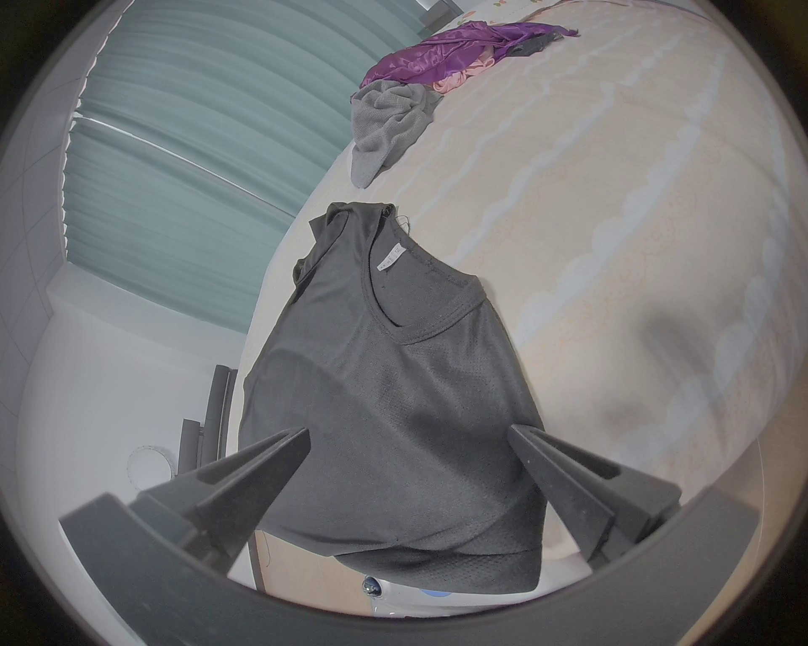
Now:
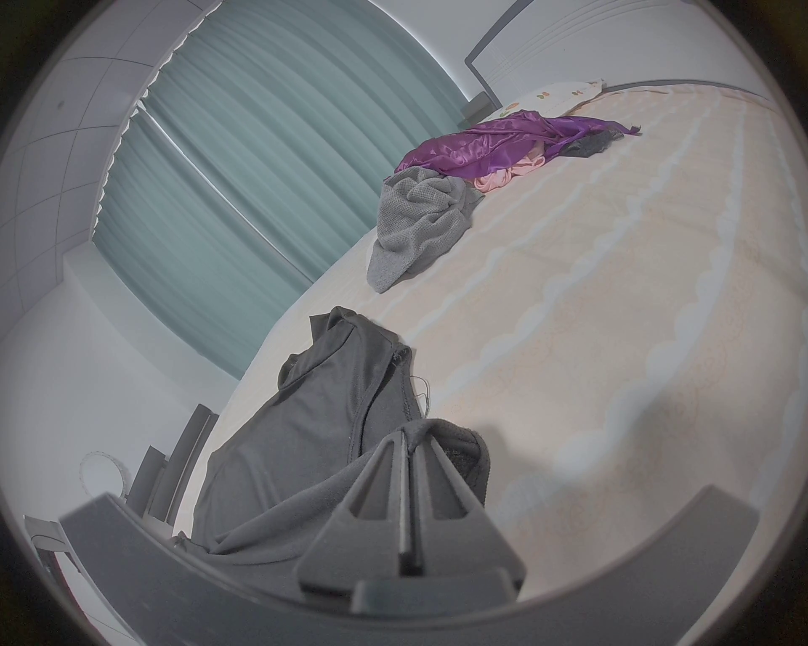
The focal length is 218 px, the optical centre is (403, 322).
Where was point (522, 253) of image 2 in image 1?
[465, 129]
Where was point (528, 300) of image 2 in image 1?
[467, 153]
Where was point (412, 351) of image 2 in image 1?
[395, 207]
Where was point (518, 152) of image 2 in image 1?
[469, 56]
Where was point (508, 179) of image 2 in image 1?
[464, 80]
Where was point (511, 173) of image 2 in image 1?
[466, 74]
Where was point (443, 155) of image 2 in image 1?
[401, 67]
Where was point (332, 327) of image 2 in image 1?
[330, 222]
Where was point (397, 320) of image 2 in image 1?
[382, 196]
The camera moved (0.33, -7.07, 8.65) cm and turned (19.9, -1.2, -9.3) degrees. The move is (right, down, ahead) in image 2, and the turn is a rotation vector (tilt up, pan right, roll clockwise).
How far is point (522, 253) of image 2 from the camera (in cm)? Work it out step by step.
Same point in image 1: (465, 129)
Lens distortion: too large to triangulate
Estimated depth ≈ 17.2 cm
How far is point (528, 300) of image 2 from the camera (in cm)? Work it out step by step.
Same point in image 1: (467, 153)
Lens distortion: too large to triangulate
Estimated depth ≈ 13.7 cm
